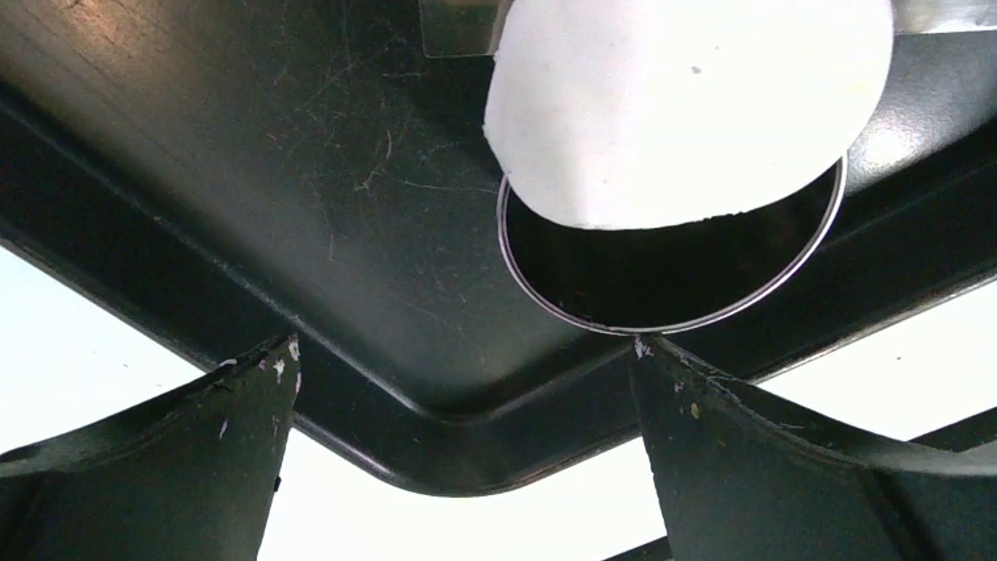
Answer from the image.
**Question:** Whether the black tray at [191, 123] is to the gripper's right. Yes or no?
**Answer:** no

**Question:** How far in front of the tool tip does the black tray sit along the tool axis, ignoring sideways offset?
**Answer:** 3.9 cm

